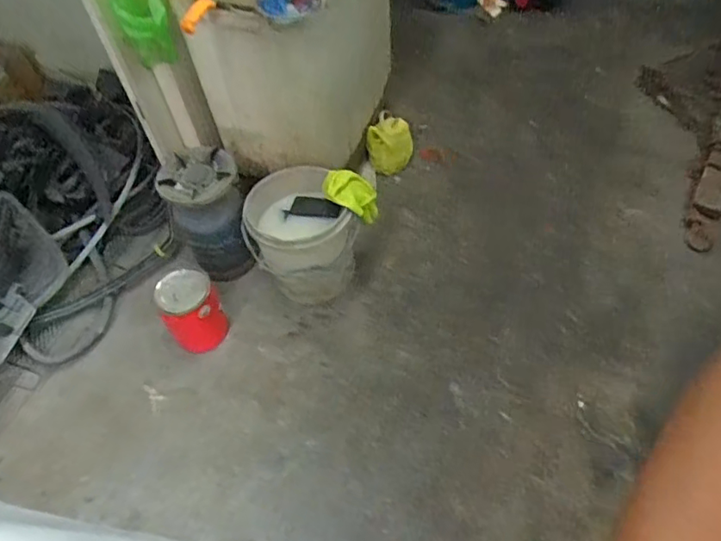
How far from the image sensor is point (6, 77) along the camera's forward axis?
2.305 m

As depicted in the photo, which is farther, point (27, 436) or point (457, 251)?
point (457, 251)

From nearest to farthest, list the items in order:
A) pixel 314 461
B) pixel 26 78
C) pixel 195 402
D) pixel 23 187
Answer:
1. pixel 314 461
2. pixel 195 402
3. pixel 23 187
4. pixel 26 78

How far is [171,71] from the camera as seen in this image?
1.515 m

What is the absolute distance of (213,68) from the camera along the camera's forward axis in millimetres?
1507

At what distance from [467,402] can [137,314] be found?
96.4 cm

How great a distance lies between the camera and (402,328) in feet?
5.398

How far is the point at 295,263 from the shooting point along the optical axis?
154.7 centimetres

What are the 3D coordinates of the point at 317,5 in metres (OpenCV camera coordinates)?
(-0.097, -0.599, 1.302)

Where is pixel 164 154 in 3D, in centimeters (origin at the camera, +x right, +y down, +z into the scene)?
(-58.7, -34.8, 173.1)

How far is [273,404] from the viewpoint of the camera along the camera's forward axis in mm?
1500

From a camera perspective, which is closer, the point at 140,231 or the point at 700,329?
the point at 700,329

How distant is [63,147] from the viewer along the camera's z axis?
1.832m

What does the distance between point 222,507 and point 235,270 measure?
654 mm

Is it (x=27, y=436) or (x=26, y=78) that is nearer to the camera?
(x=27, y=436)

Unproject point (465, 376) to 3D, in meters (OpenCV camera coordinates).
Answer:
(0.274, 0.277, 1.502)

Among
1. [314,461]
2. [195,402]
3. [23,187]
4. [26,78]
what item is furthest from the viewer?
[26,78]

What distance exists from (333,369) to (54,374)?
77.3cm

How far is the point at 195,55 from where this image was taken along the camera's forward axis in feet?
4.849

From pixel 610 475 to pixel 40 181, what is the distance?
1.752 m

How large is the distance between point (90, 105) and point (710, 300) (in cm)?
226.9

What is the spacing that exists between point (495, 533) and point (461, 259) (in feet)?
2.632

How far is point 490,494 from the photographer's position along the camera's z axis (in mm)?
1319
